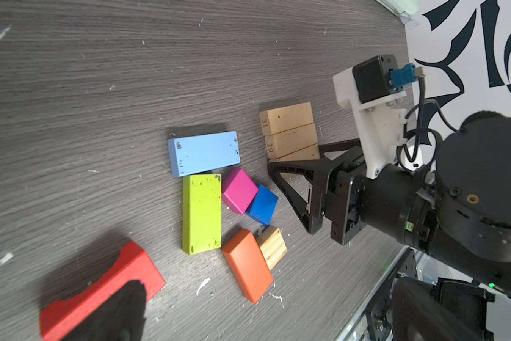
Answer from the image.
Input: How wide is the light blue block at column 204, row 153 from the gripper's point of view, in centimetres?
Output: 2.8
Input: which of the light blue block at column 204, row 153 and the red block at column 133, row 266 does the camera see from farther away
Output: light blue block
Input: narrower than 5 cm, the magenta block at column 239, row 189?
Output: yes
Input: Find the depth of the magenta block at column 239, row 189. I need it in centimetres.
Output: 23.7
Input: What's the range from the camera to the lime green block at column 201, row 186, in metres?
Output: 0.212
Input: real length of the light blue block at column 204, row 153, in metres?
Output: 0.061
